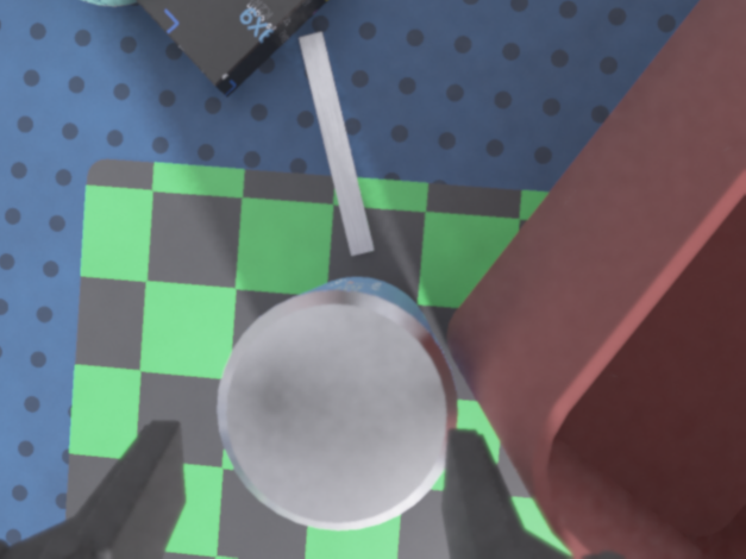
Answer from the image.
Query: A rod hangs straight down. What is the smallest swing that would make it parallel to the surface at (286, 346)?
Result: 90 degrees
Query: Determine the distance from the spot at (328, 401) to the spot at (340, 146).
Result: 142mm
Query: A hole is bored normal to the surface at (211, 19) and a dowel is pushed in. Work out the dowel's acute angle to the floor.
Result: 90 degrees
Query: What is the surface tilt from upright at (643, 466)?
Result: 90 degrees
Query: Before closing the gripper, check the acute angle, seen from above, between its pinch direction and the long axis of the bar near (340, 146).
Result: 75 degrees
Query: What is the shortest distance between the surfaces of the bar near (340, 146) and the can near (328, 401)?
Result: 10mm
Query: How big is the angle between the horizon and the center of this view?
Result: 87 degrees
